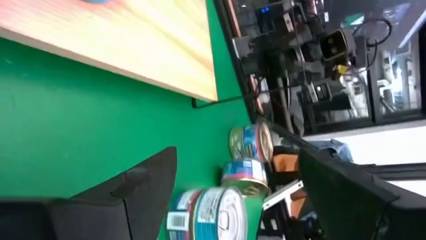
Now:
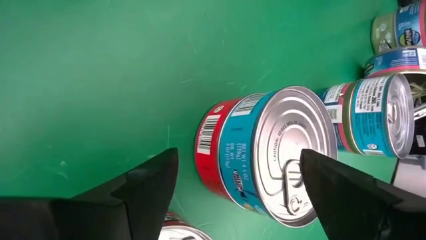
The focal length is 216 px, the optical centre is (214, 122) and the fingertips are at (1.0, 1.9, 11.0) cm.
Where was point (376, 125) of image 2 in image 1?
[211, 235]
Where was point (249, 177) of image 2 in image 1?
out of view
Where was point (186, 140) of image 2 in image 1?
out of view
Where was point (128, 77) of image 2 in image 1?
out of view
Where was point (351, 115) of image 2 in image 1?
[194, 223]
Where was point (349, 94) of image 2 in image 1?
[195, 203]
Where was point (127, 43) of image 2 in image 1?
out of view
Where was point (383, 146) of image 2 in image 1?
out of view
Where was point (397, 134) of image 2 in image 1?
[233, 237]
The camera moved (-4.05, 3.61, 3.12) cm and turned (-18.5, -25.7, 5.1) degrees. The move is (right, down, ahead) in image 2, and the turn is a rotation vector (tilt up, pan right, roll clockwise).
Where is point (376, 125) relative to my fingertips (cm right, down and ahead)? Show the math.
Same point in image 1: (211, 235)
Lens distortion: small
Corrected for the turn = (211, 235) rotated by (18.5, 25.7, -5.1) degrees = (317, 158)
Shift in x = 317 − 376 = -59 px
Pixels from centre = 317 − 214 = 103 px
Depth = (focal length × move right − pixels from centre × move ahead) ÷ shift = (216 × (-4.05) − 103 × 3.12) ÷ (-59) = (-874.8 − 321.36) ÷ (-59) = -1196.16 ÷ (-59) = 20.3 cm
Right of the camera ≈ 15.4 cm
Down from the camera ≈ 0.3 cm
Offset = (right, down, depth) − fingertips = (15.4, 0.3, 20.3) − (1.0, 1.9, 11.0) = (14.4, -1.6, 9.3) cm
If I closed now, would that point be between the fingertips? no
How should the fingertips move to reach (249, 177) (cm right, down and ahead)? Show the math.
Same point in image 1: out of view, so can't triangulate
Estimated depth ≈ 11.7 cm
Right of the camera = (x − centre x) × depth ÷ focal length = (249 − 214) × 11.7 ÷ 216 = 1.9 cm
Down from the camera = (y − centre y) × depth ÷ focal length = (177 − 122) × 11.7 ÷ 216 = 3.0 cm
Offset = (right, down, depth) − fingertips = (1.9, 3.0, 11.7) − (1.0, 1.9, 11.0) = (0.9, 1.1, 0.7) cm
If I closed now, would that point be between the fingertips? maybe
